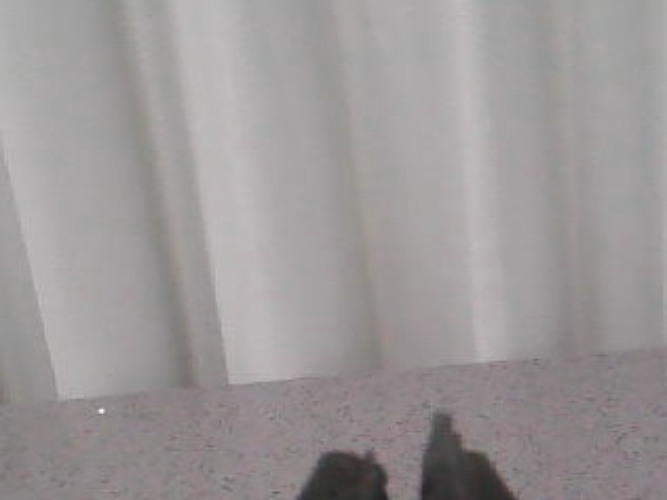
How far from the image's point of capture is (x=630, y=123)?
2.263 feet

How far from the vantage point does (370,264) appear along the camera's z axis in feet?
2.453

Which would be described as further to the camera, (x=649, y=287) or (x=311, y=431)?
(x=649, y=287)

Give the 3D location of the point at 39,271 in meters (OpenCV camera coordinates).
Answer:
(-0.206, 0.015, 0.746)

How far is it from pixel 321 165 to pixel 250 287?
101mm

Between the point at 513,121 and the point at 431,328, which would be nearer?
the point at 513,121

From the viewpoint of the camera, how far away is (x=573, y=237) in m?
0.723

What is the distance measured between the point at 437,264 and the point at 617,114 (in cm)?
16.0

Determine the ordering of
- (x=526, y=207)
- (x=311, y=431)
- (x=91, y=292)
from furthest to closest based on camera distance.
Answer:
(x=91, y=292) → (x=526, y=207) → (x=311, y=431)

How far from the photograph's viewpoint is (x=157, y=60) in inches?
28.41

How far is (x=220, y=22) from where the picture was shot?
2.241 feet

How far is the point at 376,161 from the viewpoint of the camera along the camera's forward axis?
72.1cm

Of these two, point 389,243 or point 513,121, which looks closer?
point 513,121

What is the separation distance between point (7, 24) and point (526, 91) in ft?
1.127

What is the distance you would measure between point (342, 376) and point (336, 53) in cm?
23.0

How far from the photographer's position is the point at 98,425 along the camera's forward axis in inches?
28.48

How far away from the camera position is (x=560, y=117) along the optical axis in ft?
2.292

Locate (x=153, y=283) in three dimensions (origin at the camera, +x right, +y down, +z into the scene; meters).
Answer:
(-0.131, 0.025, 0.766)

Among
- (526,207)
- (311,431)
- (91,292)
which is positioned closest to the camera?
(311,431)

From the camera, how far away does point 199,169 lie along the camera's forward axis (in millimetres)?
728

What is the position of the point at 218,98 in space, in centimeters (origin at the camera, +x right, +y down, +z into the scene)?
(-7.6, -10.0, 69.8)

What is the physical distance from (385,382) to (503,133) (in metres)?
0.190

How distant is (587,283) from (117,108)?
0.352 m
